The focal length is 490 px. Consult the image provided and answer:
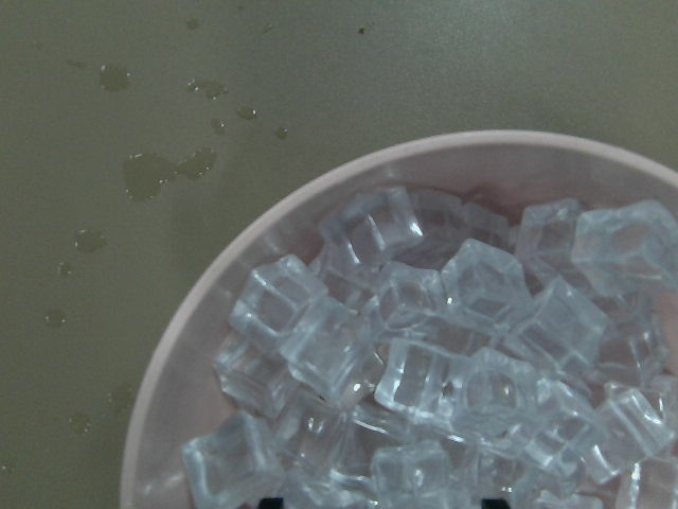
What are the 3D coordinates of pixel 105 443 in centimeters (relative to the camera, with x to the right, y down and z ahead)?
(-10.9, 8.8, 22.7)

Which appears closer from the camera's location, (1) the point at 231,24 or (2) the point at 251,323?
(2) the point at 251,323

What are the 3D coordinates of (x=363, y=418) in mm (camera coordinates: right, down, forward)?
(8, 55, 162)

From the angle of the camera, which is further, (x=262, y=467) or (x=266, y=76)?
(x=266, y=76)

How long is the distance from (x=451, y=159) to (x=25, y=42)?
20.2cm

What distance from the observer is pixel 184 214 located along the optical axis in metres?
0.223

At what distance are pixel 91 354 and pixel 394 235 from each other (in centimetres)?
15.6

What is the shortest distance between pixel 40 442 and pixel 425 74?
0.802 feet

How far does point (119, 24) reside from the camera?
21.9 cm

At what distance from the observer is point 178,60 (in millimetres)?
220

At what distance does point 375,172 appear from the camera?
13.2 cm

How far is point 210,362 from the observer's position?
163 millimetres

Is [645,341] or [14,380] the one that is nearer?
[645,341]

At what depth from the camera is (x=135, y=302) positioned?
0.735 ft

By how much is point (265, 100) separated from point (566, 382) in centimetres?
16.8

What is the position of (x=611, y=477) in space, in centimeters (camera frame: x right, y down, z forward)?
(9.3, 7.7, 16.6)

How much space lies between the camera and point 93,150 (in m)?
0.221

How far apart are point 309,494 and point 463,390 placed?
61mm

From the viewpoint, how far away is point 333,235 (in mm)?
157

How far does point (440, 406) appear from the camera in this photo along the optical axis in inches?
6.50

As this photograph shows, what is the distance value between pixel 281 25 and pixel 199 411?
6.52 inches
